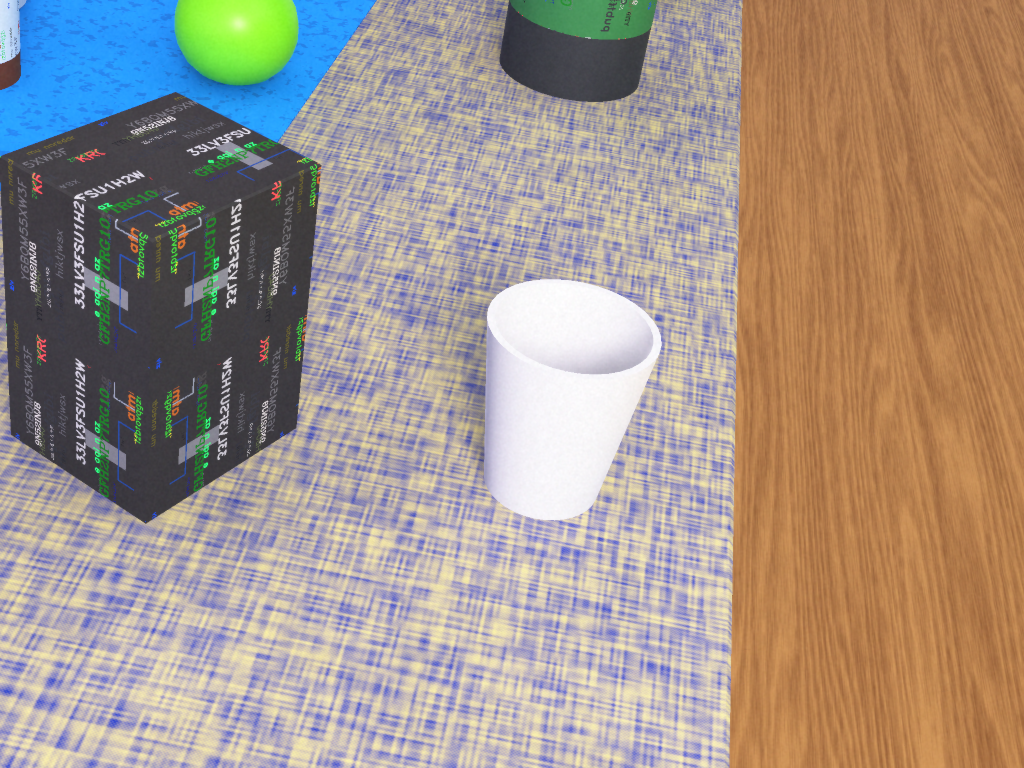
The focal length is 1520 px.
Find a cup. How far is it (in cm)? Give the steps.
Pixel: (556, 410)
Opposite edges: (570, 517), (574, 281)
Size in pixels = √((574 - 570)² + (517 - 281)²) = 236 px
Physical size ≈ 9.1 cm
Distance from the camera = focal length × physical size / size in pixels = 1520 × 9.1 / 236 = 58.6 cm
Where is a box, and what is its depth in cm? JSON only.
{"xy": [156, 297], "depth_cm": 49.5}
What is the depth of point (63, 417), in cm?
55.2
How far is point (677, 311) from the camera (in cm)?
72.9
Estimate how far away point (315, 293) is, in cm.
69.1
